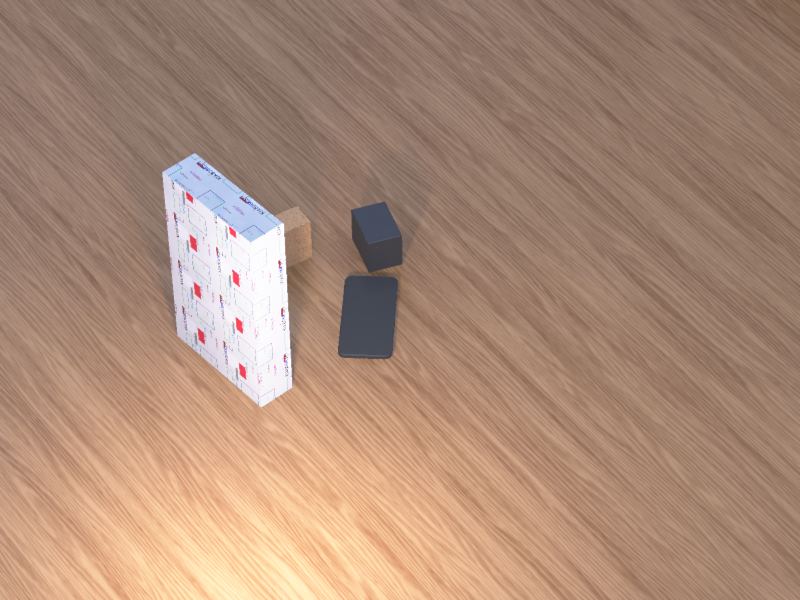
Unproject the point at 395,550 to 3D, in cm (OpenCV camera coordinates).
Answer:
(-0.6, 33.1, 380.5)

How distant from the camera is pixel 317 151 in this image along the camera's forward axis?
14.294 ft

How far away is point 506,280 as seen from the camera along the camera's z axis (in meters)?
4.158

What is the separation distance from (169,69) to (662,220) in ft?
2.706

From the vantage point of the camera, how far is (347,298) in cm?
412.4

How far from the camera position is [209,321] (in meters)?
3.979

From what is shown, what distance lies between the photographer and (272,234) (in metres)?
3.785

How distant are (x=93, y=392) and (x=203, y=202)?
36.3cm

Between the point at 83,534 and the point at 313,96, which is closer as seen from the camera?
the point at 83,534

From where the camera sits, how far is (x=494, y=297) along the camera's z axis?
162.77 inches

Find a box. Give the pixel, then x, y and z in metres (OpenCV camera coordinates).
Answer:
(228, 278), at (-0.230, -0.029, 3.865)

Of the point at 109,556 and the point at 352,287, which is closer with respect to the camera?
the point at 109,556

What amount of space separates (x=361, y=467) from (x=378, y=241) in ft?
1.263

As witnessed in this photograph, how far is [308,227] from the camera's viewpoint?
4.150m

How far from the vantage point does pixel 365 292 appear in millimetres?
4132

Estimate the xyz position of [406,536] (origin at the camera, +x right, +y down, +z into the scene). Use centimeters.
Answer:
(0.9, 31.4, 382.2)

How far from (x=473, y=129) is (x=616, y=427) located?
642 millimetres

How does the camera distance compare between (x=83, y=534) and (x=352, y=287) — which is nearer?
(x=83, y=534)
